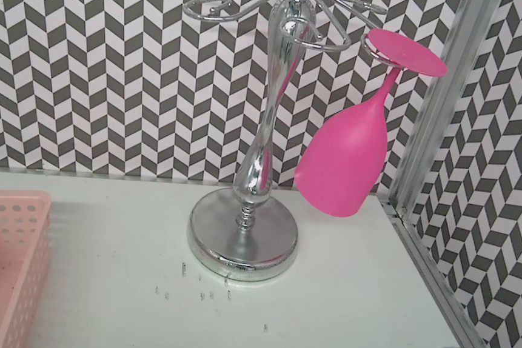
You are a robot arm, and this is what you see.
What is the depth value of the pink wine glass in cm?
It's roughly 40.6 cm from the lens.
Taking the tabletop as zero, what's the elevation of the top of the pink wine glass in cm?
Its top is 28.3 cm up.
